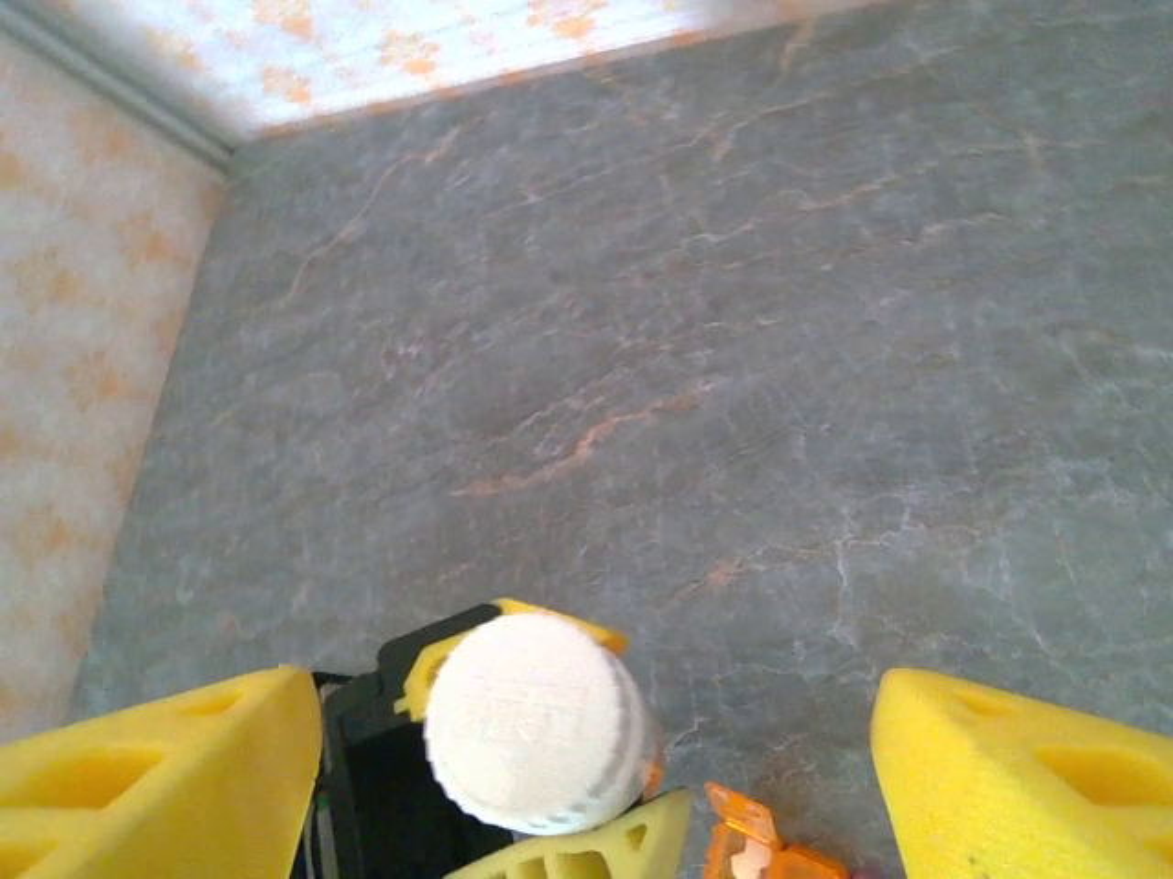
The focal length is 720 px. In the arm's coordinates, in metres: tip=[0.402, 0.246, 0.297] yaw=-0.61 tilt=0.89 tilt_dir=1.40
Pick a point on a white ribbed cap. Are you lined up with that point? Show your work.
White ribbed cap: pixel (539, 731)
Going straight down, the gripper lands at: (880, 684)
Offset right in the image ~ -0.036 m
Offset up in the image ~ -0.007 m
Image right, in the arm's axes = (cos(yaw), sin(yaw)) = (cos(-0.61), sin(-0.61)) = (0.820, -0.573)
Image up, in the arm's axes = (-sin(yaw), cos(yaw)) = (0.573, 0.820)
Move = offset right * image right + offset up * image up = -0.036 * (0.820, -0.573) + (-0.007) * (0.573, 0.820) = (-0.034, 0.015) m
Goal = tip + move = (0.402, 0.246) + (-0.034, 0.015) = (0.368, 0.261) m
Distance to move = sqrt((-0.034)**2 + 0.015**2) = 0.037 m
Lined up (within 0.02 m)? 0.037 >= 0.02, so no
